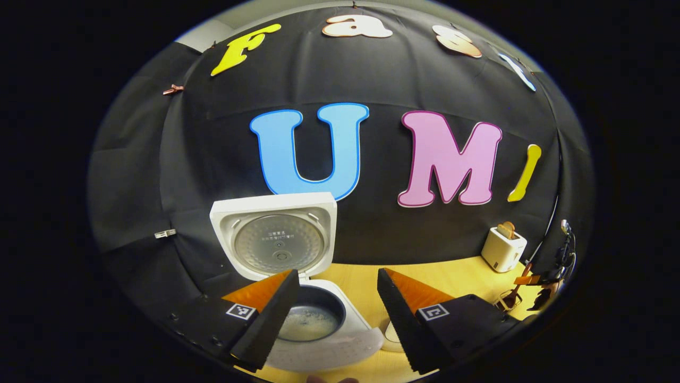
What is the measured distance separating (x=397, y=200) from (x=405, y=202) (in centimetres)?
2.5

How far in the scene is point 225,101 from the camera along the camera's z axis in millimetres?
383

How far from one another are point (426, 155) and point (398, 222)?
0.249m

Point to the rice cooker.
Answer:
(340, 348)

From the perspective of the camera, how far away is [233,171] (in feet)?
1.576

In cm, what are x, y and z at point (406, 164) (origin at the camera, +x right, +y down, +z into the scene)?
(17.5, -9.7, 41.9)

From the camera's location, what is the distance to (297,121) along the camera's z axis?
406 millimetres

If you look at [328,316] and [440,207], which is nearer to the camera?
[328,316]

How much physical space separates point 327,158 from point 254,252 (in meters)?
0.318

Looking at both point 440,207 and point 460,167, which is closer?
point 460,167

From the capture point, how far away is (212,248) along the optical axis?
0.551 m

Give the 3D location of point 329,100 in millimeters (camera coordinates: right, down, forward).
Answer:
(-27, -283, 378)

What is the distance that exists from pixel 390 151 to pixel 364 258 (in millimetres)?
441

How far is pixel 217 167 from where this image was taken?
479 millimetres

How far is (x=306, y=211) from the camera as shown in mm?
305

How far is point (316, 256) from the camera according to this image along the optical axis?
14.57 inches

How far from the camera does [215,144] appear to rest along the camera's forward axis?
44.5 centimetres

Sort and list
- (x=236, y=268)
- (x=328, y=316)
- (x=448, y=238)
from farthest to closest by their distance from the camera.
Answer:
(x=448, y=238) → (x=328, y=316) → (x=236, y=268)
